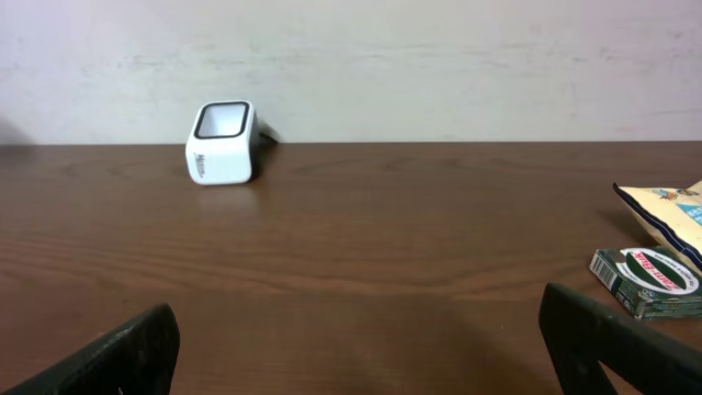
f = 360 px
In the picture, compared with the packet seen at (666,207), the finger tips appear lower.
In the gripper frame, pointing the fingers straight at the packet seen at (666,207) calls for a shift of 11.8 inches to the right and 3.1 inches down.
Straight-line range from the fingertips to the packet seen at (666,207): 15.2 inches.
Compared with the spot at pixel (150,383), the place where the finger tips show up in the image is higher.
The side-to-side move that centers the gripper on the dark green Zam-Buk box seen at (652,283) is 9.6 inches to the right.
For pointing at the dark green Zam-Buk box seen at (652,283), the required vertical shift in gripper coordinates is down.
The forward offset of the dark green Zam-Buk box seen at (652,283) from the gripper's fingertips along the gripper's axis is 6.3 inches.
